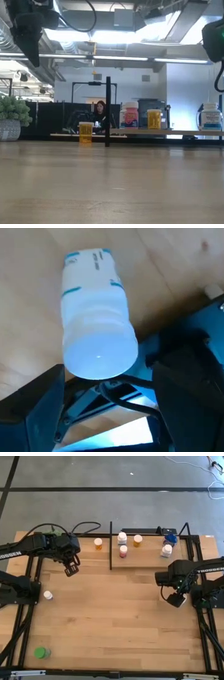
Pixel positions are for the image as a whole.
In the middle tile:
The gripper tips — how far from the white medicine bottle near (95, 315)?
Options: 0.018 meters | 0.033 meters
0.033 meters

